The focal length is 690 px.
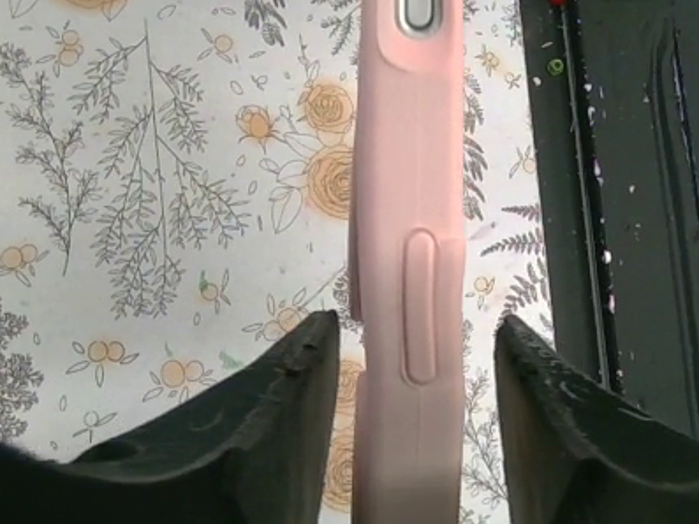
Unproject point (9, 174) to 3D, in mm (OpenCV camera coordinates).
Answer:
(-165, -43, 352)

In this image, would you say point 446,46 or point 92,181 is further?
point 92,181

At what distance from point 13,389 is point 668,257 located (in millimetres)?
344

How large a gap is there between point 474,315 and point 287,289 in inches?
3.87

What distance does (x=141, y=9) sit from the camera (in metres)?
0.369

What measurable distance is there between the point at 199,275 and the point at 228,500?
29.2 cm

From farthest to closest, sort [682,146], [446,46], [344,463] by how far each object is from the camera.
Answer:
[682,146] > [344,463] > [446,46]

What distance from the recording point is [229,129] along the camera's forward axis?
0.364 m

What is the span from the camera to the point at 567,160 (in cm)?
38.6

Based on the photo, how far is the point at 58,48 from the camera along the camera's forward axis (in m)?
0.362

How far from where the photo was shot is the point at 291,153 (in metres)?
0.364

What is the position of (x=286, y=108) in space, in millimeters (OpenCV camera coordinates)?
(-33, -82, 367)

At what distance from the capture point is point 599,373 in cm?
36.6

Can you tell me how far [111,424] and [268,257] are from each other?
108mm

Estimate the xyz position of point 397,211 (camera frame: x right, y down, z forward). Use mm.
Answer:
(6, -6, 79)

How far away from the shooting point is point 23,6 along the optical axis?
0.364 metres

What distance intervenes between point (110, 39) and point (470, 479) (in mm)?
293

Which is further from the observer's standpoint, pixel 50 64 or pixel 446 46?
pixel 50 64

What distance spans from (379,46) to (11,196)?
31.9cm

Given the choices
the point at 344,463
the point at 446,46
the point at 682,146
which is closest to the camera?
the point at 446,46

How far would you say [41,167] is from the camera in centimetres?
35.3

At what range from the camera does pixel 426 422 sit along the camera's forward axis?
0.268ft

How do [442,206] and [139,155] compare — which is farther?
[139,155]
